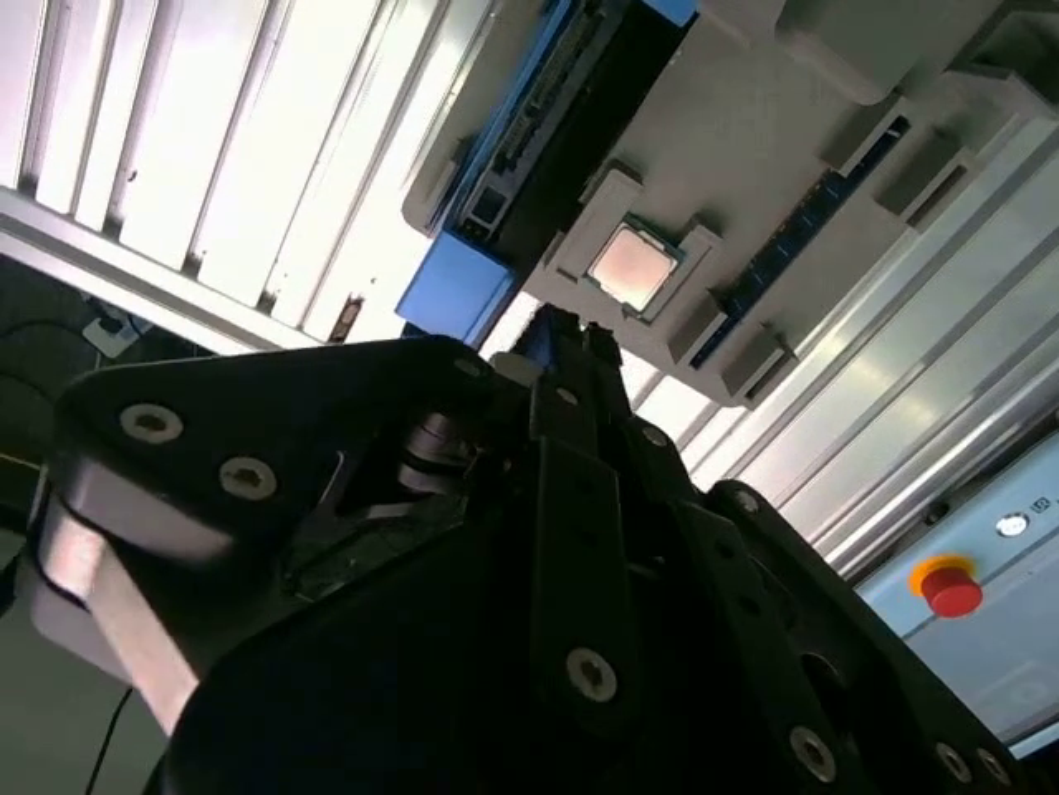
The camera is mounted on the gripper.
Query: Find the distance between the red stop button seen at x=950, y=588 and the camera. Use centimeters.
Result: Around 37.2 centimeters.
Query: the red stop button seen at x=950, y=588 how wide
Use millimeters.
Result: Approximately 26 millimeters.
